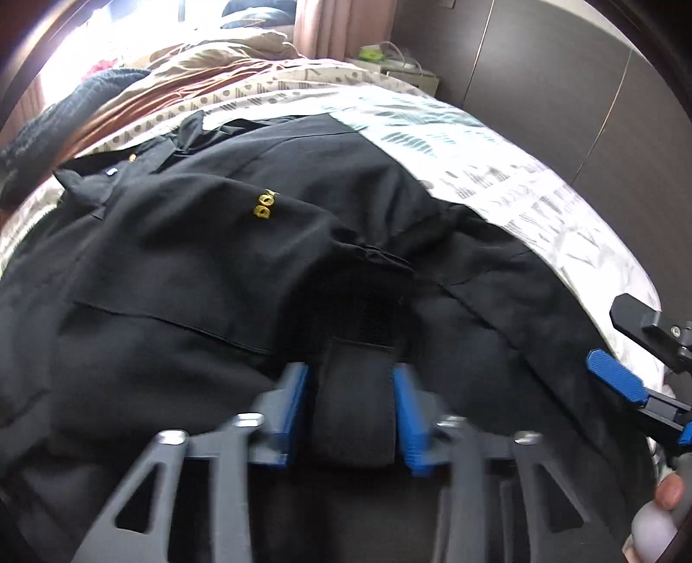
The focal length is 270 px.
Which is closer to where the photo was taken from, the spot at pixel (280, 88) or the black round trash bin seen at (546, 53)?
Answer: No black round trash bin in this image.
Point to the black jacket.
Answer: (182, 260)
How far are the spot at pixel (559, 344) and the spot at pixel (565, 358) from each other (cm)? Digits only.
Answer: 1.1
Is a patterned bedspread visible?
Answer: Yes.
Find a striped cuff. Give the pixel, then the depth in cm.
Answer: Not in this picture.
